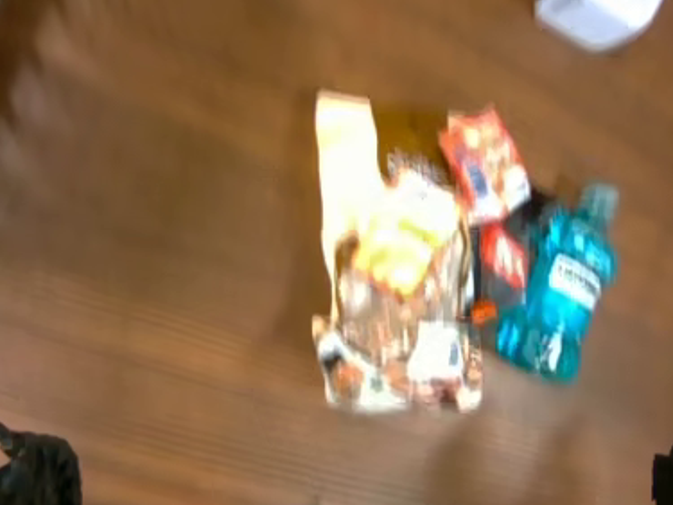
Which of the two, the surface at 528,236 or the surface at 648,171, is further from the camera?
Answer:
It's the surface at 648,171.
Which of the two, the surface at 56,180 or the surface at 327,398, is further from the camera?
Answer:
It's the surface at 327,398.
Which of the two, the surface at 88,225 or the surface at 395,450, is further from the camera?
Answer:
It's the surface at 395,450.
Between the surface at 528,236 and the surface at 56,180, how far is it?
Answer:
34.2 centimeters
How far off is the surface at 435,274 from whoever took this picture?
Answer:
Looks like 43.7 centimeters.
